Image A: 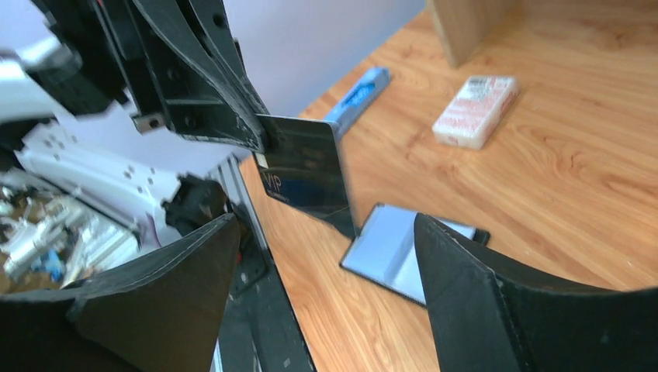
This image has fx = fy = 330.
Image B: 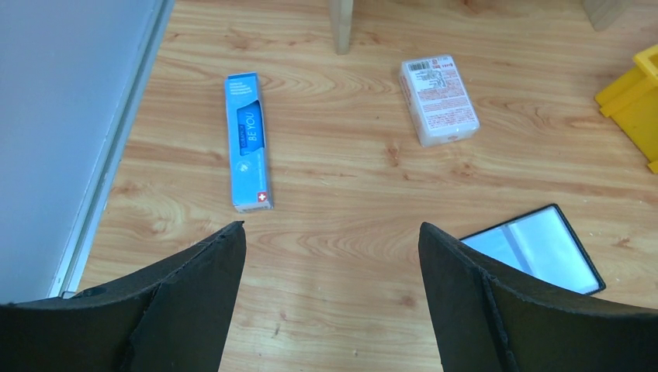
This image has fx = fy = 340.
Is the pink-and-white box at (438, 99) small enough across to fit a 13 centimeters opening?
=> yes
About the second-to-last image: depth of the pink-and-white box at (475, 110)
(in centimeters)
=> 43.8
